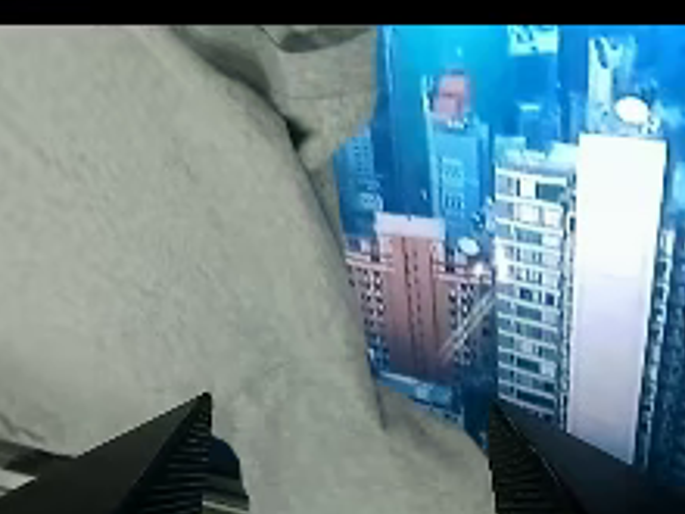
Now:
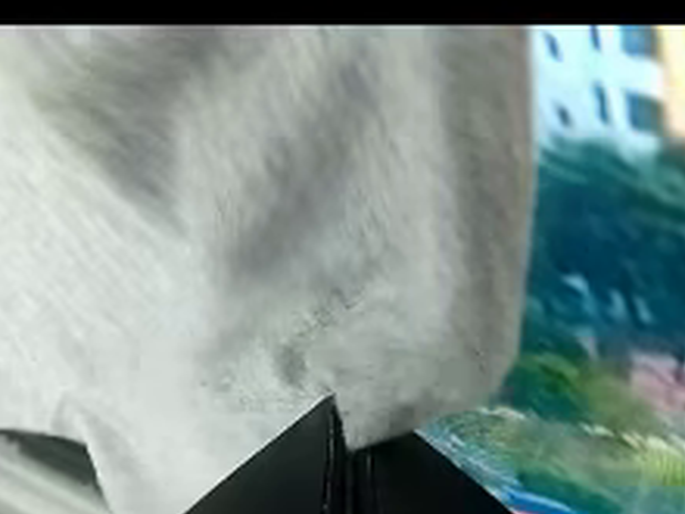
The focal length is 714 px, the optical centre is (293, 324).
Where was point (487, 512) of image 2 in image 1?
on the gripper
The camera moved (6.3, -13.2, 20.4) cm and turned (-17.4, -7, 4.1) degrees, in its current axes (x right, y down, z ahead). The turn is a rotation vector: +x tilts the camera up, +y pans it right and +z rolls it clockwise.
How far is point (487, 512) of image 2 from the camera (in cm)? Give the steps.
Same point in image 1: it moves with the camera, so can't triangulate
Depth by eye ≈ 11.3 cm
